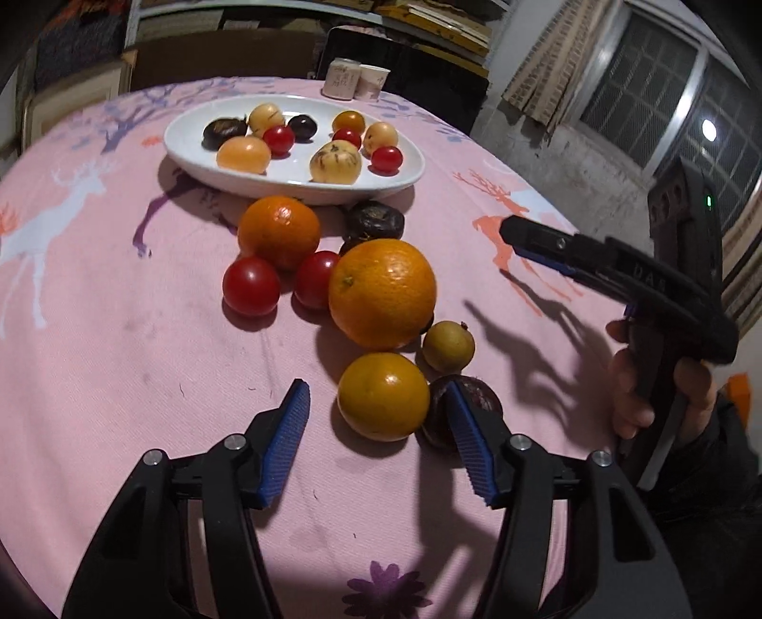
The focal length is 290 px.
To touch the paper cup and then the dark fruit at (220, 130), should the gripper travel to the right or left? Left.
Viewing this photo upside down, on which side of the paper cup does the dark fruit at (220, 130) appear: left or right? Right.
